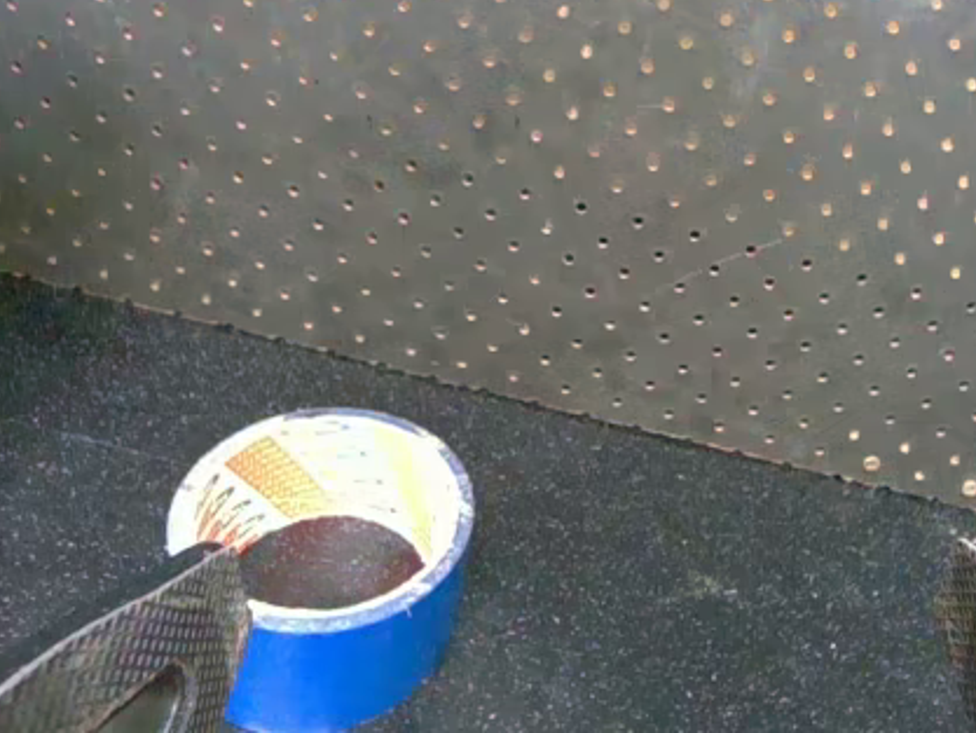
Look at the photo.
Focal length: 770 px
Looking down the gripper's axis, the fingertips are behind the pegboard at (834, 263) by 241 mm.
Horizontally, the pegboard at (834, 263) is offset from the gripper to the right.
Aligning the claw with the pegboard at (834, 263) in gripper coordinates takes 102 mm to the right and 67 mm down.
